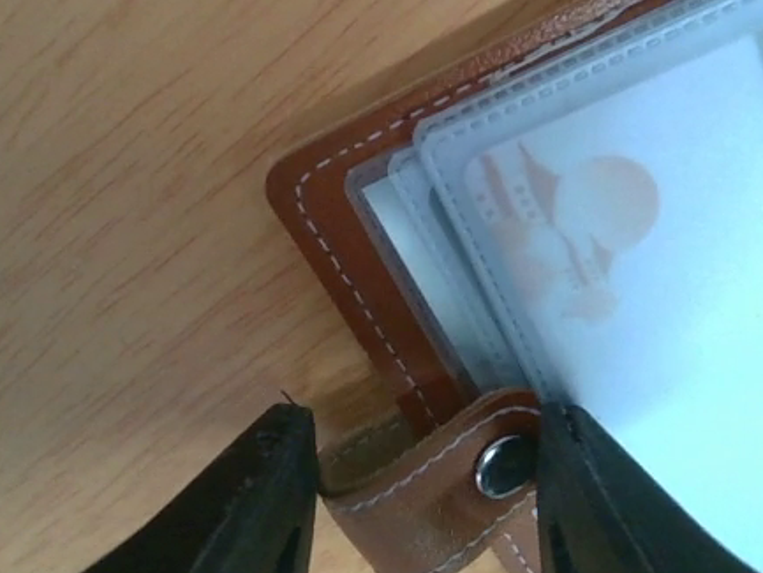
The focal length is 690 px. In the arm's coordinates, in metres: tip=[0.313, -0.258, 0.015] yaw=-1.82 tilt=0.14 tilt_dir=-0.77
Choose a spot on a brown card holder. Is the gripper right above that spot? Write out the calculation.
Brown card holder: pixel (402, 494)
Where the gripper would land: (427, 443)
Offset right in the image: about -0.004 m
Offset up in the image: about -0.001 m
Image right, in the arm's axes = (cos(yaw), sin(yaw)) = (cos(-1.82), sin(-1.82)) = (-0.247, -0.969)
Image up, in the arm's axes = (-sin(yaw), cos(yaw)) = (0.969, -0.247)
Move = offset right * image right + offset up * image up = -0.004 * (-0.247, -0.969) + (-0.001) * (0.969, -0.247) = (0.000, 0.004) m
New position = tip + move = (0.313, -0.258) + (0.000, 0.004) = (0.313, -0.254) m
Length of the move = sqrt(0.000^2 + 0.004^2) = 0.004 m
Lined up (within 0.02 m)? 0.004 < 0.02, so yes
